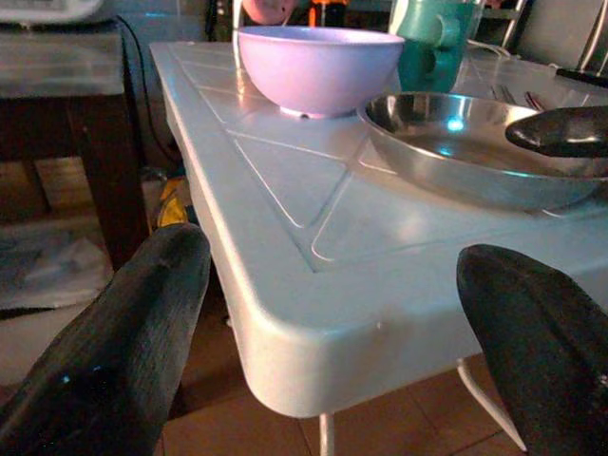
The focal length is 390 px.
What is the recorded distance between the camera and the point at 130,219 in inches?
20.76

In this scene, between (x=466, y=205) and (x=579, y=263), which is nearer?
(x=579, y=263)

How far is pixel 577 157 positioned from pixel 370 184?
0.129 meters

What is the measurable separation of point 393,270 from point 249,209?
0.081m

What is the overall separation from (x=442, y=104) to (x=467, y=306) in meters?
0.239

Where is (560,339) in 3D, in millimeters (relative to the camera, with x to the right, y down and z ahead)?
(42, 19, 64)

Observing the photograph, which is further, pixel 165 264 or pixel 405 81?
pixel 405 81

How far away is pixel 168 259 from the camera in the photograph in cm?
7.9

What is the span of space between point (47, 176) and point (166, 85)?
2.191ft

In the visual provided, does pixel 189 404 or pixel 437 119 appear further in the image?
pixel 189 404

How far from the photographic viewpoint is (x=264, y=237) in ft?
0.574

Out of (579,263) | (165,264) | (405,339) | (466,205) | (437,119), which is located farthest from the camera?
(437,119)

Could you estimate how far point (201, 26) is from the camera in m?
0.964

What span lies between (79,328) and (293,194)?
158mm

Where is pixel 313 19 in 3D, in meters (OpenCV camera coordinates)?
(0.013, -0.388, 0.719)

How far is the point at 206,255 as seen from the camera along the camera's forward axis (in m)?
0.101

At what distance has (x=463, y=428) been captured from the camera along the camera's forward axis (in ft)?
2.753

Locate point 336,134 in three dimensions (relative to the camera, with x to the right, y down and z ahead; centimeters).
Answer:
(2.4, -7.3, 30.3)

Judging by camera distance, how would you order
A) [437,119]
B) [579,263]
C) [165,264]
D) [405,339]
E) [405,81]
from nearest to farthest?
[165,264] < [405,339] < [579,263] < [437,119] < [405,81]

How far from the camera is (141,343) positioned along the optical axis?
6.3cm

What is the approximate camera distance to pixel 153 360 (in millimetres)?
67

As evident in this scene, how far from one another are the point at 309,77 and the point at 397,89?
5.58 inches

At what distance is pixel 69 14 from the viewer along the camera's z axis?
662mm
